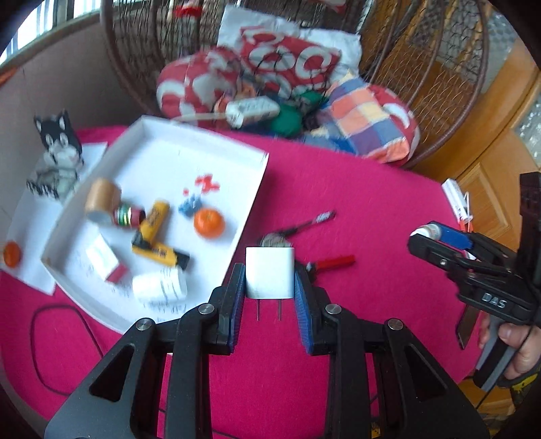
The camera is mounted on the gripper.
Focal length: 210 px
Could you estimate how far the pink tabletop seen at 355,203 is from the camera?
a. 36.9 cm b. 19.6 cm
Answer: a. 36.9 cm
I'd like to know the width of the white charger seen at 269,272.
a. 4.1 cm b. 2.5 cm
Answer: b. 2.5 cm
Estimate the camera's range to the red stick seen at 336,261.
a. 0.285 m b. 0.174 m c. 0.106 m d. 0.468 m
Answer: a. 0.285 m
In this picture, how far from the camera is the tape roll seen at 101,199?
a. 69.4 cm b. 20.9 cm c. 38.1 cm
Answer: b. 20.9 cm
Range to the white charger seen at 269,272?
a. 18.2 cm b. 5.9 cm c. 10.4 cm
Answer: c. 10.4 cm
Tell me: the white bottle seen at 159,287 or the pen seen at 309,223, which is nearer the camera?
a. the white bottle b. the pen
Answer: a. the white bottle
